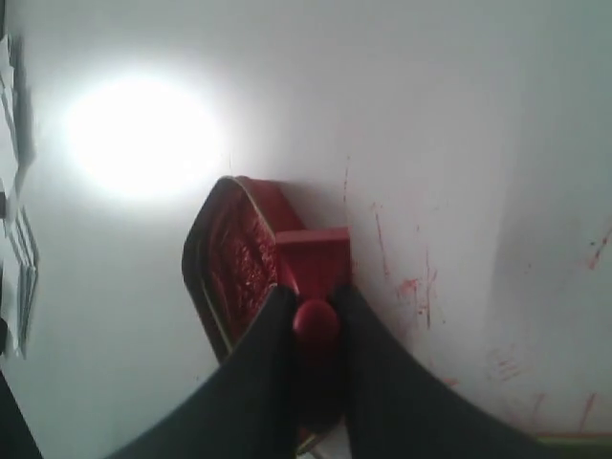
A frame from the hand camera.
1. The red stamp @ (314, 264) and the spot at (134, 322): how much farther off is the second one, in inches?
~9.9 inches
2. The spot at (147, 206) is less than 7 inches from camera, true?
no
3. Can you tell me which is farther away, the spot at (463, 439) or the spot at (210, 199)?
the spot at (210, 199)
4. How far does the camera sit from the spot at (183, 294), in inches?
~12.3 inches
